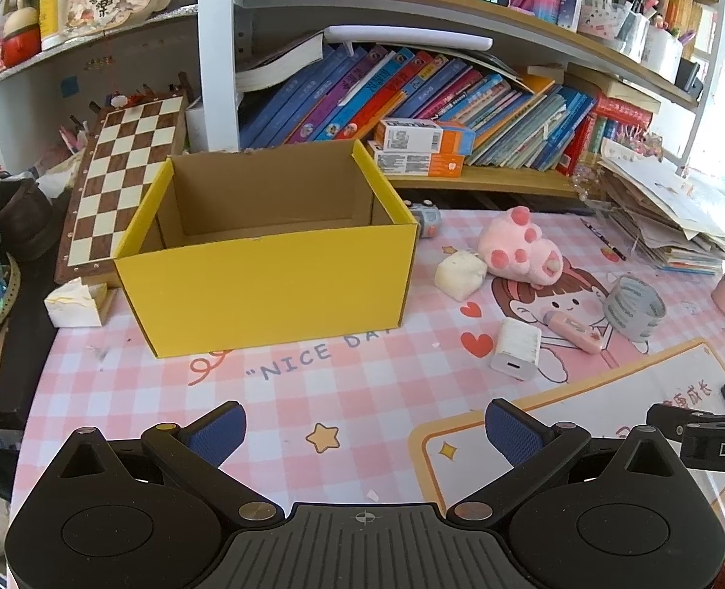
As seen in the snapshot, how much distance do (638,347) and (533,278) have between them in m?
0.171

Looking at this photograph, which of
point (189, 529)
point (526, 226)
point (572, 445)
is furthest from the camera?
point (526, 226)

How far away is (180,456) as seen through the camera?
7.6 centimetres

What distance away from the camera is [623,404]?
0.300m

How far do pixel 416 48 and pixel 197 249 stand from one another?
44.8 cm

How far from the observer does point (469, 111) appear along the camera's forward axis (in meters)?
0.539

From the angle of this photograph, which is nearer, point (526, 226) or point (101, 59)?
point (526, 226)

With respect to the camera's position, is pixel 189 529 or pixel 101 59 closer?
pixel 189 529

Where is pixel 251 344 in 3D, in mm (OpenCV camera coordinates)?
(-102, 45, 326)

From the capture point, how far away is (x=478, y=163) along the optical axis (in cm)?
60.7

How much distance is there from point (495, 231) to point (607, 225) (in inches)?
15.27

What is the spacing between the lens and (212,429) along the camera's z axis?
10.6 cm

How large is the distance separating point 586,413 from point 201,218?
0.501 m

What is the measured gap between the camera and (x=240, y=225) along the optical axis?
0.470m

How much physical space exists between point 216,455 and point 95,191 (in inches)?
16.88

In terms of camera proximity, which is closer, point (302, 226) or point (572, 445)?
point (572, 445)

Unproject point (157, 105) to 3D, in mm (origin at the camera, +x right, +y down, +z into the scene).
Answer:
(-293, -275, 418)

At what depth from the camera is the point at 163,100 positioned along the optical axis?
422 millimetres

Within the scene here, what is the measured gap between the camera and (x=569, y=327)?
35.6 cm

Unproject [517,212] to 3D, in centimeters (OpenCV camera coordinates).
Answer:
(17.8, -9.6, 39.1)

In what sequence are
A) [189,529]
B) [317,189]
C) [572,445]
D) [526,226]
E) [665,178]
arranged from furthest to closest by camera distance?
1. [665,178]
2. [317,189]
3. [526,226]
4. [572,445]
5. [189,529]

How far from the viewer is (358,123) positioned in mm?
526

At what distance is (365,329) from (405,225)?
0.379 ft
